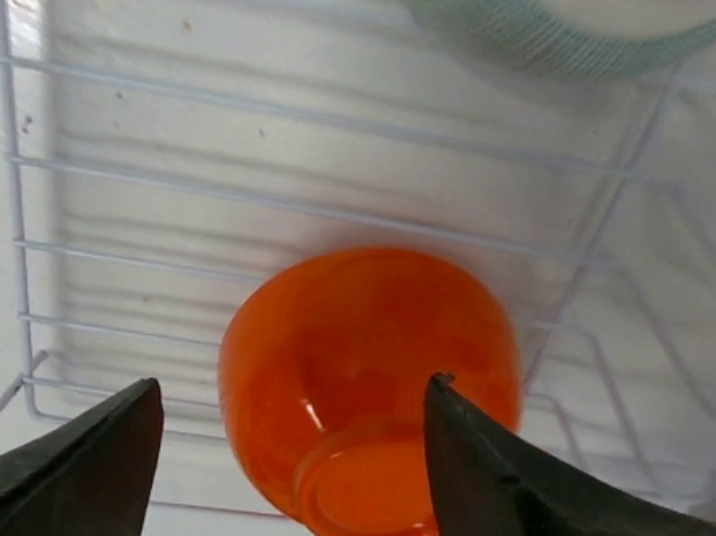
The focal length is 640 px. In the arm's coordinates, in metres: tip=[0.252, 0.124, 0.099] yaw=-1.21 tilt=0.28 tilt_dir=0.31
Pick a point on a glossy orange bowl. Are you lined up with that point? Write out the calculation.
Glossy orange bowl: pixel (334, 352)
Going straight down, the gripper lands at: (295, 252)
Error right in the image ~ 0.012 m
Error up in the image ~ -0.012 m
Image right, in the arm's axes = (cos(yaw), sin(yaw)) = (cos(-1.21), sin(-1.21)) = (0.353, -0.936)
Image up, in the arm's axes = (-sin(yaw), cos(yaw)) = (0.936, 0.353)
Move = error right * image right + error up * image up = 0.012 * (0.353, -0.936) + (-0.012) * (0.936, 0.353) = (-0.007, -0.015) m
New position = tip + move = (0.252, 0.124) + (-0.007, -0.015) = (0.245, 0.109) m
Distance to move = sqrt((-0.007)**2 + (-0.015)**2) = 0.017 m
Lined up (within 0.02 m)? 0.017 < 0.02, so yes
